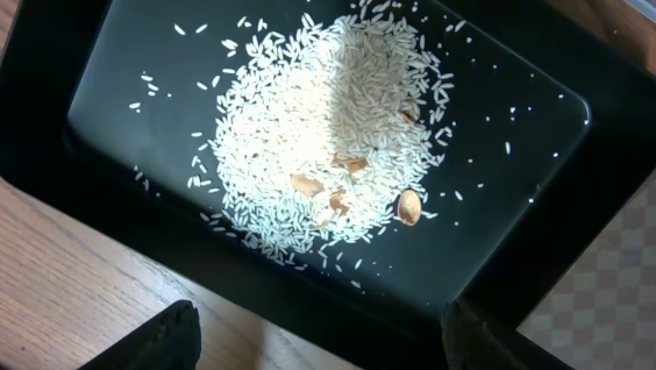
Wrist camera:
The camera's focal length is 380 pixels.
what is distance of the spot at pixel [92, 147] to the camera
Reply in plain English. Looks like 0.207 metres.
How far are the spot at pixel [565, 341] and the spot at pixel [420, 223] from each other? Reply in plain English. Looks like 0.124 metres.
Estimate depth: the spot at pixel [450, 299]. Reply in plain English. About 0.230 metres from the camera.
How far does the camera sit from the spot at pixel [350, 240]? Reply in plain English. 0.219 metres.
